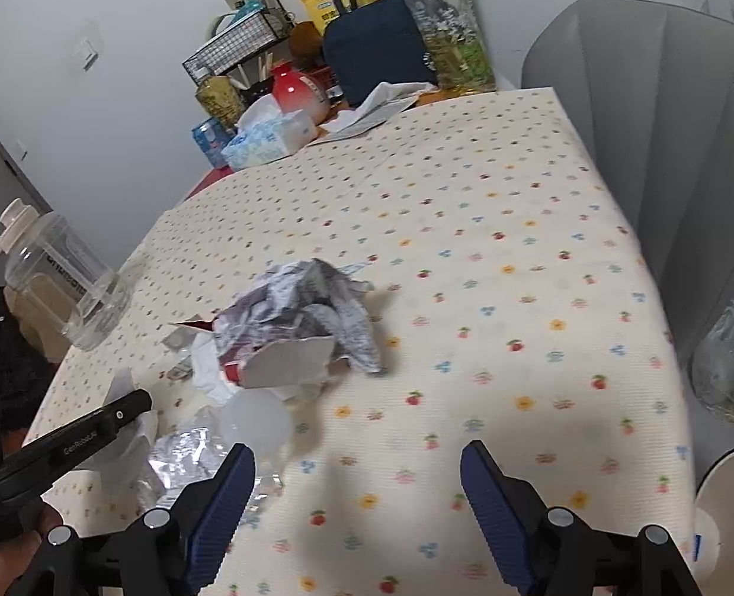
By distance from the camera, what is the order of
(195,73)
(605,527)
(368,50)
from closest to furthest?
(605,527), (368,50), (195,73)

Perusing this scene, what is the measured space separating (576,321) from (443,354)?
73 millimetres

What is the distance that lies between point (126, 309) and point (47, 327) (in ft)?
1.09

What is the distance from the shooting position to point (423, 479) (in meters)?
0.14

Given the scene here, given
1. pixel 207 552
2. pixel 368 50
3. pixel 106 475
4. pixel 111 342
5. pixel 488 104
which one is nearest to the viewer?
pixel 207 552

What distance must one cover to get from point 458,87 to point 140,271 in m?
0.55

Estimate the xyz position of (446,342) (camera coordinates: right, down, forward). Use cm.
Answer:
(4.2, 2.3, 18.6)

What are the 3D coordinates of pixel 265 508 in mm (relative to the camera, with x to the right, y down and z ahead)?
(-50, 103, 154)

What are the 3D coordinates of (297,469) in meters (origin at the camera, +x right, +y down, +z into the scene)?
(-0.034, 0.084, 0.165)

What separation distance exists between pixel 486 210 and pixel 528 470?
0.19 meters

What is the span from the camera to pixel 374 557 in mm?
121

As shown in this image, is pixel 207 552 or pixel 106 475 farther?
pixel 106 475

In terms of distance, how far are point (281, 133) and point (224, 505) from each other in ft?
1.71

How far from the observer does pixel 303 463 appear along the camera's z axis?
166 mm

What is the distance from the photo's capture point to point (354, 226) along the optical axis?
0.30 m

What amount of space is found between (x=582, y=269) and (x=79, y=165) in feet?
5.54

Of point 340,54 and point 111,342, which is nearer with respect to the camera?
point 111,342

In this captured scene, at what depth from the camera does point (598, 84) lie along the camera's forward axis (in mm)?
430

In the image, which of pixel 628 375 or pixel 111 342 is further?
pixel 111 342

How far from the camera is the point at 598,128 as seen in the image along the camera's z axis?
475 mm

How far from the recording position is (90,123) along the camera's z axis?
95.8 cm

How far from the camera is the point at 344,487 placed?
14.9cm

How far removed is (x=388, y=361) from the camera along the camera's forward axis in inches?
7.54
